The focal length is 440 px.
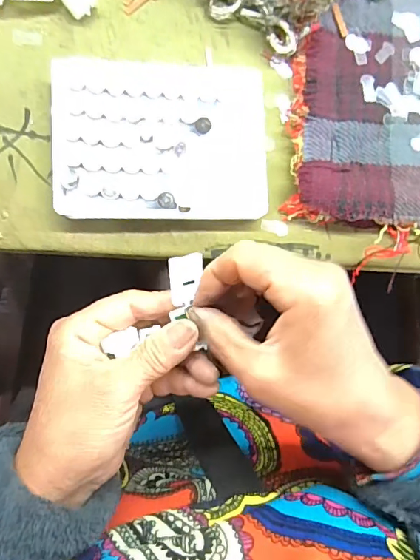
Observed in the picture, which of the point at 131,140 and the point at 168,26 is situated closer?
the point at 131,140

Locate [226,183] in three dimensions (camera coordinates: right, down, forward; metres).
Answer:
(0.010, -0.061, 0.280)

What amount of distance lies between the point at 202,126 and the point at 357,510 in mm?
243

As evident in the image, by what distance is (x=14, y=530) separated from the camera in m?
0.20

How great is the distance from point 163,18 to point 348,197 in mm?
171

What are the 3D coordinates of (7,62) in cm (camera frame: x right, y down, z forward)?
(-12.5, -13.4, 27.2)

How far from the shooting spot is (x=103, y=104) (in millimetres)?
268

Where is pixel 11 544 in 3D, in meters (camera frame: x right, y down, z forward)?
(-0.095, 0.126, 0.207)

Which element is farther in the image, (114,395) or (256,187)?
(256,187)

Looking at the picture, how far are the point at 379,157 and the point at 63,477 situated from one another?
0.898 ft

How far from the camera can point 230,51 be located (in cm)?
30.3

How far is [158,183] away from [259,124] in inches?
3.04

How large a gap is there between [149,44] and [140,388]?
0.22m

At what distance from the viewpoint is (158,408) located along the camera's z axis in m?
0.41

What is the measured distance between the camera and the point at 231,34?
30.3cm

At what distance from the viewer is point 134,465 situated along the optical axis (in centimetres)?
35.1

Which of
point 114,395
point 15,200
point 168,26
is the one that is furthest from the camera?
point 168,26

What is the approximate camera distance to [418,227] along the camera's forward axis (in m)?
0.32

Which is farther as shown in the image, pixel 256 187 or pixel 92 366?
pixel 256 187

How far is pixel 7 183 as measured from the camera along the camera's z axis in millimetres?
266

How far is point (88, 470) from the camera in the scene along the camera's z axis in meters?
0.22

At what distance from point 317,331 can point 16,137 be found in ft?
0.70

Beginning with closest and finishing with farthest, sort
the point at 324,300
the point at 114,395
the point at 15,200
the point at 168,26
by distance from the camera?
the point at 324,300, the point at 114,395, the point at 15,200, the point at 168,26
